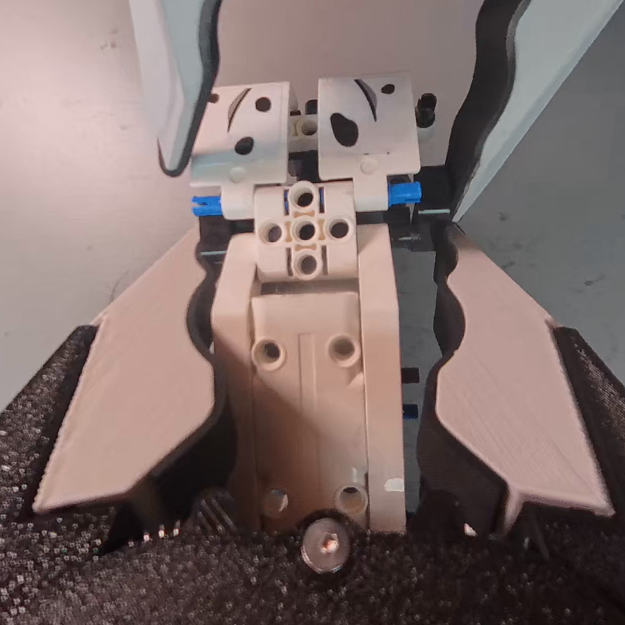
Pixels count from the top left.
Query: Point 348,99 vs point 573,23, which is nearer the lens?
Result: point 573,23
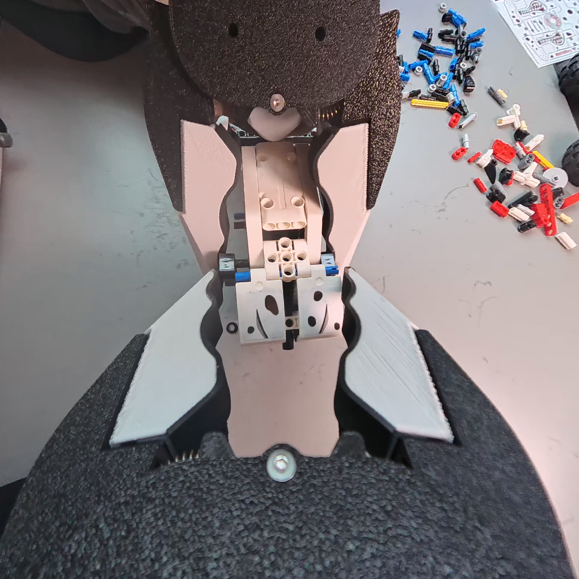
Query: Point 232,282 vs point 88,404, which is nearer the lens?
Result: point 88,404
